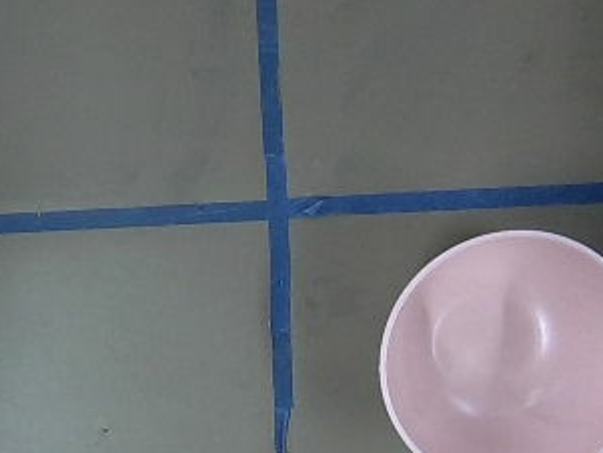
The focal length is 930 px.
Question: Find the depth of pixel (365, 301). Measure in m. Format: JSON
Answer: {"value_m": 0.465}

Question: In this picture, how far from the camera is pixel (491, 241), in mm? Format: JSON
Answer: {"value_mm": 434}

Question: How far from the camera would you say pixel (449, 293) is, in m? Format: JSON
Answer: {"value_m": 0.462}

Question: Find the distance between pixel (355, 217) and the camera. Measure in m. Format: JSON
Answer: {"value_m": 0.462}

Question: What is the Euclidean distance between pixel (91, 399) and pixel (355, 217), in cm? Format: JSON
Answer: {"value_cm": 16.1}

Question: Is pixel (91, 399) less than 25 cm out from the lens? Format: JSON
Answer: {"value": false}

